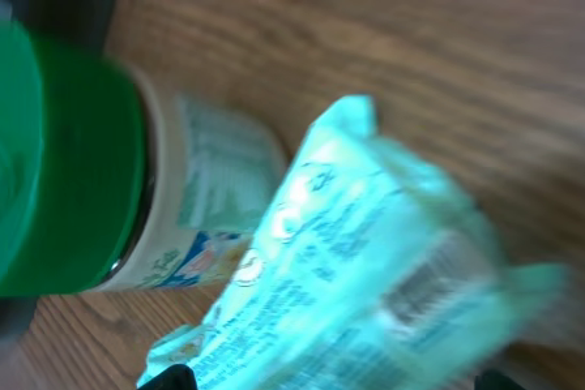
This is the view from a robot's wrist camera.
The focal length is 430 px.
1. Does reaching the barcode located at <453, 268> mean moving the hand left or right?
right
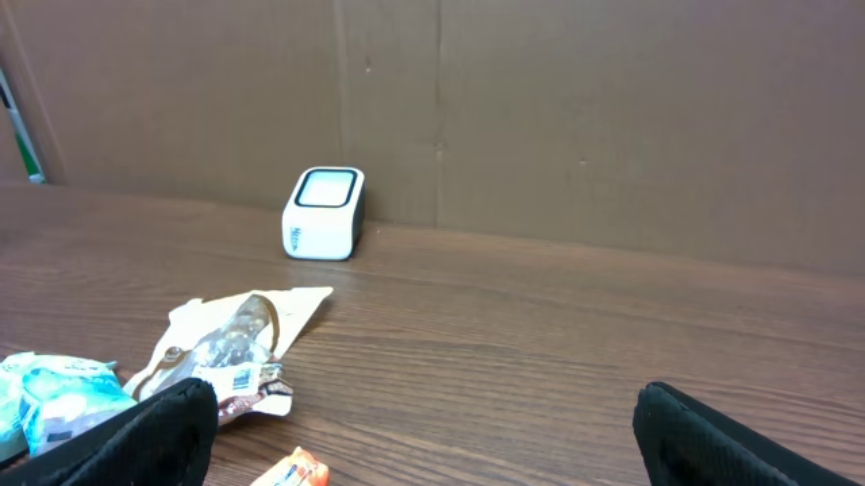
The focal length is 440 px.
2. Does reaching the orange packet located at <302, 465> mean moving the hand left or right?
left
